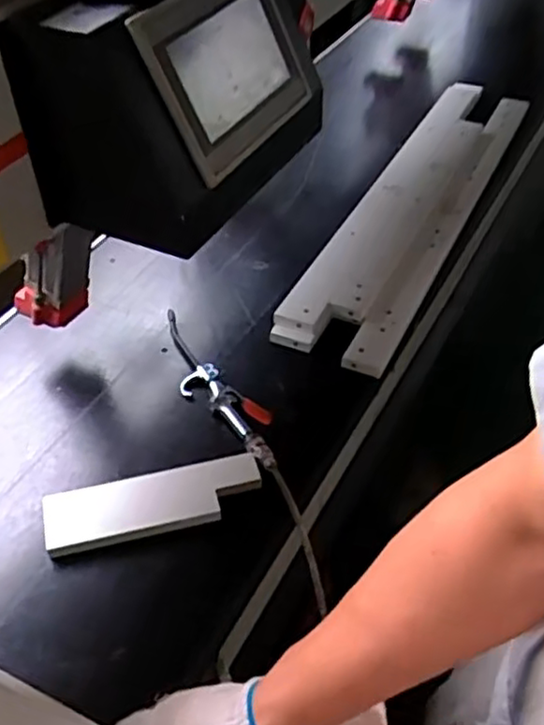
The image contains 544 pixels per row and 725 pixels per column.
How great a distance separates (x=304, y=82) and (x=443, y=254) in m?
0.447

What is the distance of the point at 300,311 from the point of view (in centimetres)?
92.5

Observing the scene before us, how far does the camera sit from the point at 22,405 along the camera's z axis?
2.871 feet

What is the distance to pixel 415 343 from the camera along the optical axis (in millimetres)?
1131

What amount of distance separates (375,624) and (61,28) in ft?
1.564

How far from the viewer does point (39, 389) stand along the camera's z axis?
35.63 inches

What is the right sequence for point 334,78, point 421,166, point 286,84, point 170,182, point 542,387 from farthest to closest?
1. point 334,78
2. point 421,166
3. point 286,84
4. point 170,182
5. point 542,387

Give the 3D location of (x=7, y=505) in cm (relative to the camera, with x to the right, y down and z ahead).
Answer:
(-30.0, 16.2, 76.5)

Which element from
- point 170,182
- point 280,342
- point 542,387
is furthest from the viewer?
point 280,342

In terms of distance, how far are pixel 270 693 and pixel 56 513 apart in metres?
0.358

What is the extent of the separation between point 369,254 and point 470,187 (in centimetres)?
25.1

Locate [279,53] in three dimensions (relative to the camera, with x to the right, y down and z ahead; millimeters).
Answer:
(5, -280, 651)

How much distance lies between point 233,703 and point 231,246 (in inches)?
28.35

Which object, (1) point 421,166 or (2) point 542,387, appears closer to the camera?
(2) point 542,387

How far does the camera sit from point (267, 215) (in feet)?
3.601

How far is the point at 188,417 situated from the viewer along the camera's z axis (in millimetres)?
851

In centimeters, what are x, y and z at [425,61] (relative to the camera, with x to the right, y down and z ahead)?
(28.5, -56.6, 136.8)

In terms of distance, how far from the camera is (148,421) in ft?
2.823

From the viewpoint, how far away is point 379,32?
133.1cm

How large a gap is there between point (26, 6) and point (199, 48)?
0.450 feet

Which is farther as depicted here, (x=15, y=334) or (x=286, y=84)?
(x=15, y=334)

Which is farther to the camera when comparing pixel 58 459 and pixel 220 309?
pixel 220 309

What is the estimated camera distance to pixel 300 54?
0.678 metres
